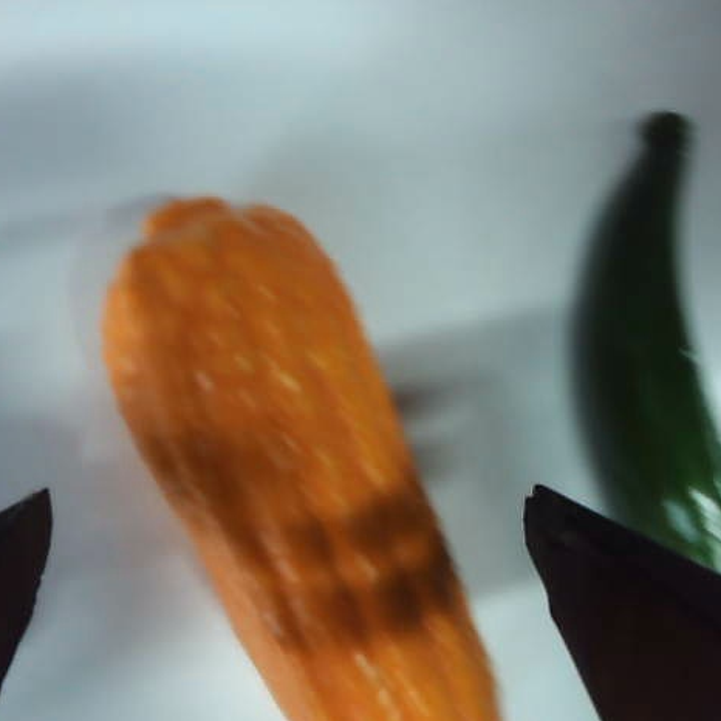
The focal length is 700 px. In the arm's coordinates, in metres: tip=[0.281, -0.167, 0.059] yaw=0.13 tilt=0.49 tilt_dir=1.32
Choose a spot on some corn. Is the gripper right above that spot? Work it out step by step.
Corn: pixel (280, 509)
Going straight down, the gripper lands at: (291, 512)
Error right in the picture ≈ -0.004 m
Error up in the picture ≈ 0.002 m
Picture right, in the arm's axes = (cos(yaw), sin(yaw)) = (cos(0.13), sin(0.13)) = (0.992, 0.130)
Picture up, in the arm's axes = (-sin(yaw), cos(yaw)) = (-0.130, 0.992)
Move = error right * picture right + error up * picture up = -0.004 * (0.992, 0.130) + 0.002 * (-0.130, 0.992) = (-0.004, 0.001) m
New position = tip + move = (0.281, -0.167) + (-0.004, 0.001) = (0.277, -0.166) m
Distance to move = sqrt((-0.004)^2 + 0.001^2) = 0.004 m
Lined up (within 0.02 m)? 0.004 < 0.02, so yes
